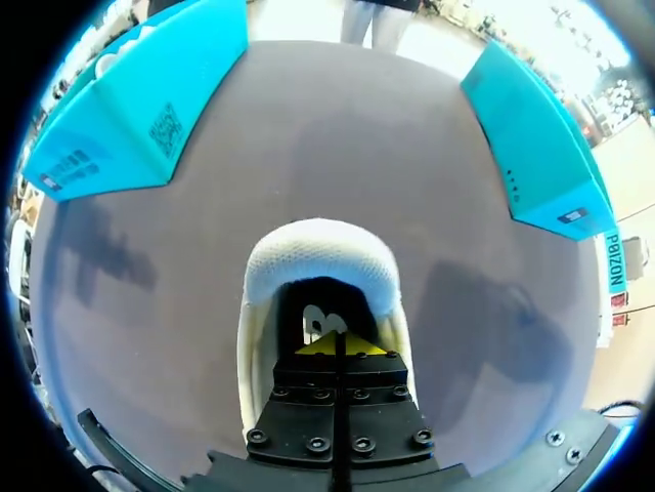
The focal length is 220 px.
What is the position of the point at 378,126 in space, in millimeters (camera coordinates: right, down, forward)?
(40, -140, 210)

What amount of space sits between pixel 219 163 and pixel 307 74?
176 millimetres

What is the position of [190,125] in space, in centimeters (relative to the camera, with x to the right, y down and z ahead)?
(-16.7, -14.0, 16.4)

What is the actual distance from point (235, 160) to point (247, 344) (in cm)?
17.0

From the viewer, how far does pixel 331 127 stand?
199 millimetres

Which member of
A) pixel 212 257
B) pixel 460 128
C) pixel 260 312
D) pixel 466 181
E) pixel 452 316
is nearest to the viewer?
pixel 260 312

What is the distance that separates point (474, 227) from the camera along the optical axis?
20.5 centimetres

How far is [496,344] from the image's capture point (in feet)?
0.597

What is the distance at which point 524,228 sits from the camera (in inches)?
8.95

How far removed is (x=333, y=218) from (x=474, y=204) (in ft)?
0.547

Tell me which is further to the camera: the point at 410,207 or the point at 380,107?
the point at 380,107

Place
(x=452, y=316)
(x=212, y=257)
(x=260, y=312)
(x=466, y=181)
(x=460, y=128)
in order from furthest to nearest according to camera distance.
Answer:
(x=460, y=128) → (x=466, y=181) → (x=452, y=316) → (x=212, y=257) → (x=260, y=312)

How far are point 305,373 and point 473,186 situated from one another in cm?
26.0

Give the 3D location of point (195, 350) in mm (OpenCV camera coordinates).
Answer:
(-120, 81, 134)

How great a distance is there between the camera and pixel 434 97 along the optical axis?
249mm

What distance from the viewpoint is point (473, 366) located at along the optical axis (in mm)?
172

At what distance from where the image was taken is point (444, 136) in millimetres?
229

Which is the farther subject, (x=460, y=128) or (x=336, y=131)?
(x=460, y=128)

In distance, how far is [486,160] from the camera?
23.8 cm

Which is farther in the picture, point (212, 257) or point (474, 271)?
point (474, 271)

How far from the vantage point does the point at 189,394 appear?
0.403ft

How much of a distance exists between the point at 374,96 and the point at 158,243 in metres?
0.294

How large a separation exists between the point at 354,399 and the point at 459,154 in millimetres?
281
